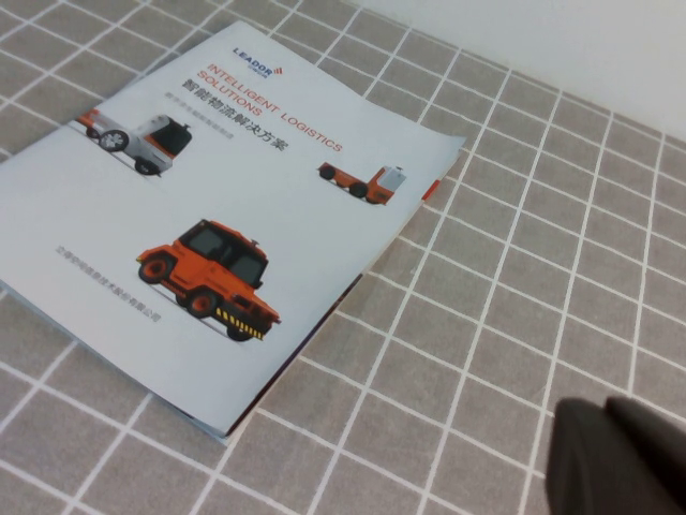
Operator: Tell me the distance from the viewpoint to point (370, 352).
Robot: 37.2 cm
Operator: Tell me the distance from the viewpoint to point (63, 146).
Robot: 40.9 cm
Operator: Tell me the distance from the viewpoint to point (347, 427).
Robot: 34.1 cm
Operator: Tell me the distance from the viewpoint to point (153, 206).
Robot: 39.8 cm
